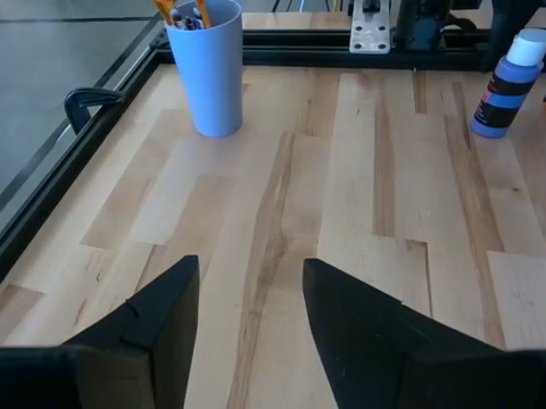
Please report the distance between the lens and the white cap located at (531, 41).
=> 12.3 in
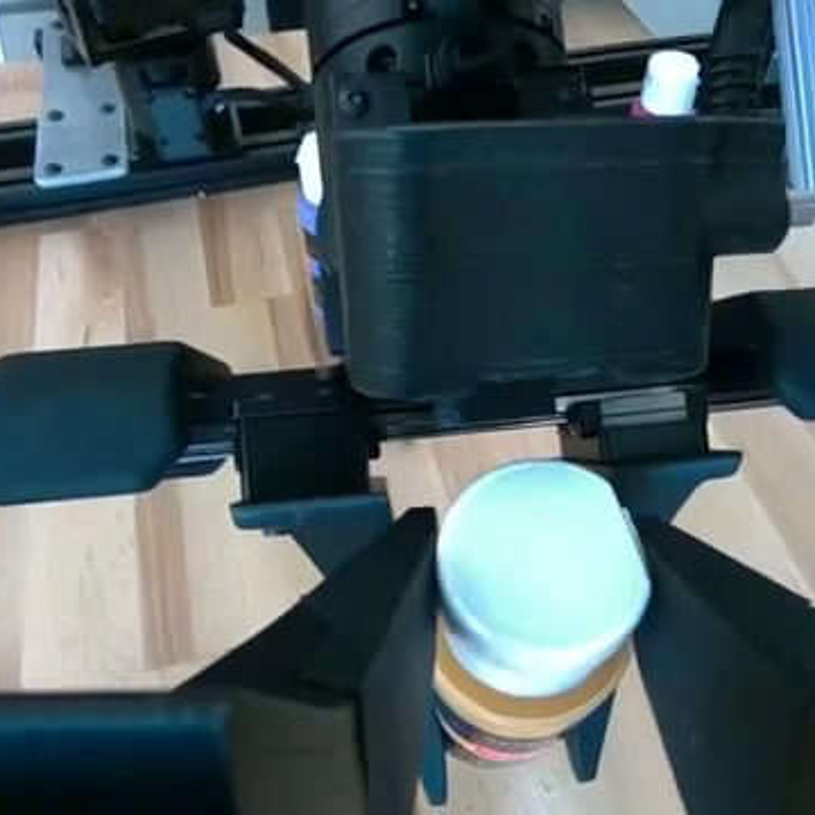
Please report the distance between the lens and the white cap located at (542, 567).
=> 3.6 in
